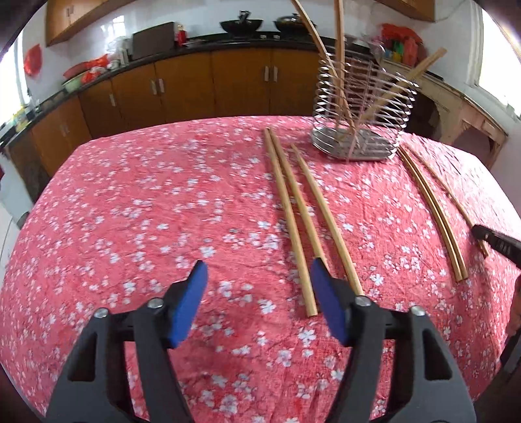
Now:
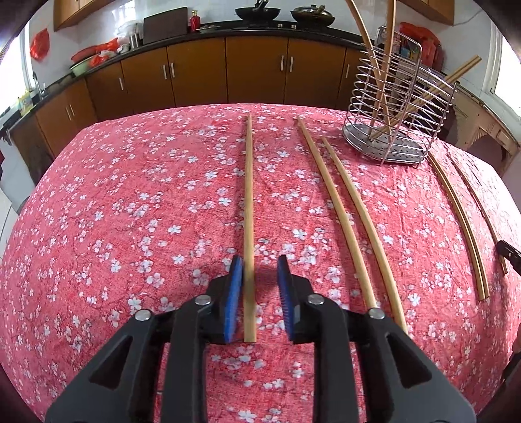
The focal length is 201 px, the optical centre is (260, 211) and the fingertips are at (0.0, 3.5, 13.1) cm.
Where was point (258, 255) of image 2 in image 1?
[228, 242]
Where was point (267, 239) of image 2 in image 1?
[236, 229]
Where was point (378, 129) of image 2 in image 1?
[343, 131]
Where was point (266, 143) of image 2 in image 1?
[240, 152]
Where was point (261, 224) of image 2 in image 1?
[232, 217]
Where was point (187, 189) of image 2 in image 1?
[172, 194]
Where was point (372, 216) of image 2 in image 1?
[332, 207]
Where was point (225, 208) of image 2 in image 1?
[203, 207]
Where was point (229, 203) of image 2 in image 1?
[207, 203]
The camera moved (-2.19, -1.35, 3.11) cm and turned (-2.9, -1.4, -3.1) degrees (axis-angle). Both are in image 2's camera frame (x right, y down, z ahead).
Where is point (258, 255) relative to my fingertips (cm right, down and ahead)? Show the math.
Same point in image 1: (228, 242)
Lens distortion: small
With the camera's turn undone = (228, 242) rotated by (2.9, 1.4, 3.1) degrees = (232, 230)
Disparity in x = 232 − 258 = -26 px
Pixels from centre = 232 − 260 = -28 px
Depth = (focal length × move right − pixels from centre × move ahead) ÷ disparity = (201 × (-2.19) − (-28) × 3.11) ÷ (-26) = (-440.19 − (-87.08)) ÷ (-26) = -353.11 ÷ (-26) = 13.6 cm
Right of the camera = (x − centre x) × depth ÷ focal length = (258 − 260) × 13.6 ÷ 201 = -0.1 cm
Down from the camera = (y − centre y) × depth ÷ focal length = (255 − 211) × 13.6 ÷ 201 = 3.0 cm
Offset = (right, down, depth) − fingertips = (-0.1, 3.0, 13.6) − (0.0, 3.5, 13.1) = (-0.1, -0.5, 0.5) cm
If I closed now, would that point be between the fingertips? maybe
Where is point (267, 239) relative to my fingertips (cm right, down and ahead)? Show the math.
Same point in image 1: (236, 229)
Lens distortion: small
With the camera's turn undone = (236, 229) rotated by (2.9, 1.4, 3.1) degrees = (240, 218)
Disparity in x = 240 − 267 = -27 px
Pixels from centre = 240 − 260 = -20 px
Depth = (focal length × move right − pixels from centre × move ahead) ÷ disparity = (201 × (-2.19) − (-20) × 3.11) ÷ (-27) = (-440.19 − (-62.2)) ÷ (-27) = -377.99 ÷ (-27) = 14.0 cm
Right of the camera = (x − centre x) × depth ÷ focal length = (267 − 260) × 14.0 ÷ 201 = 0.5 cm
Down from the camera = (y − centre y) × depth ÷ focal length = (239 − 211) × 14.0 ÷ 201 = 2.0 cm
Offset = (right, down, depth) − fingertips = (0.5, 2.0, 14.0) − (0.0, 3.5, 13.1) = (0.5, -1.5, 0.9) cm
If I closed now, would that point be between the fingertips? maybe
